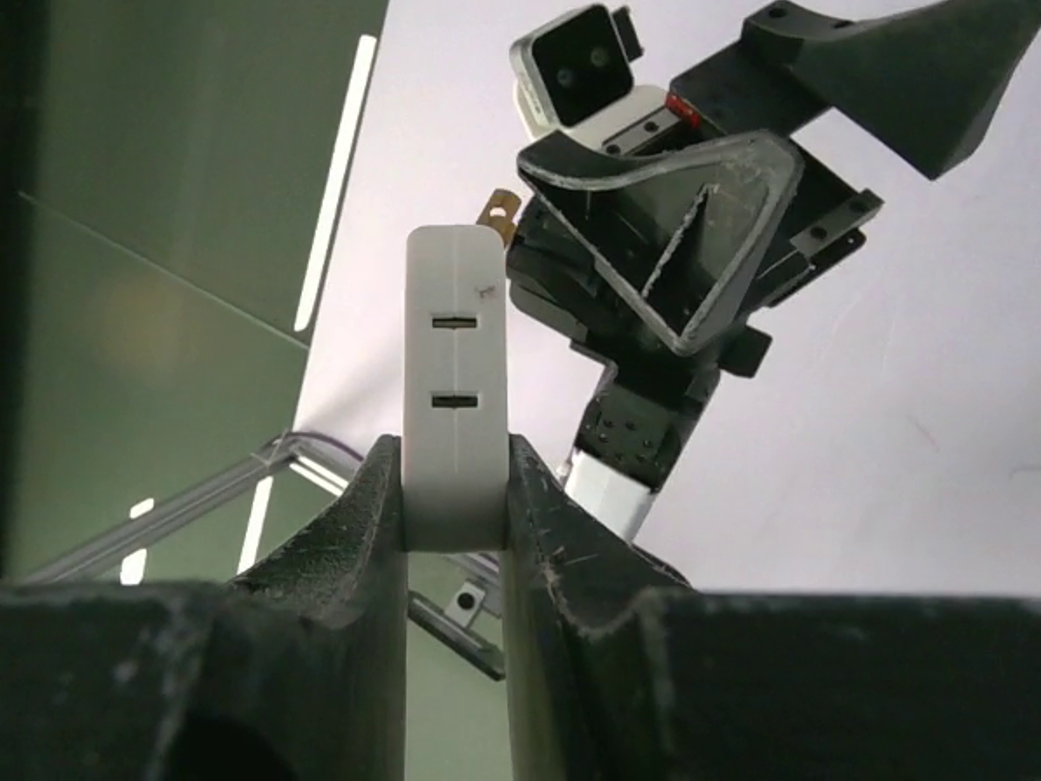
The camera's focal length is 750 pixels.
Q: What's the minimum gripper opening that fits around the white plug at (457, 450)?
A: My estimate is 0.6 in.
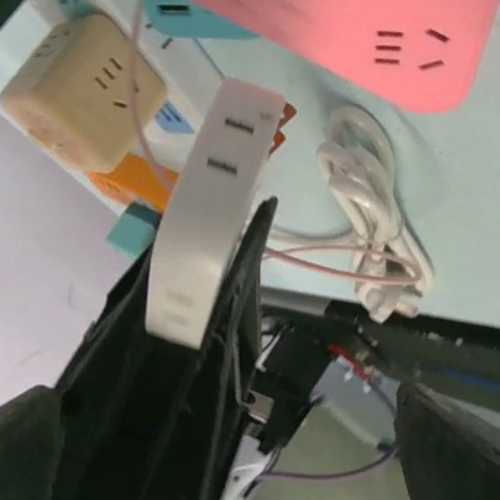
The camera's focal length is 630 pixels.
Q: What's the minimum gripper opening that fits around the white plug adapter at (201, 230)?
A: My estimate is 0.7 in.
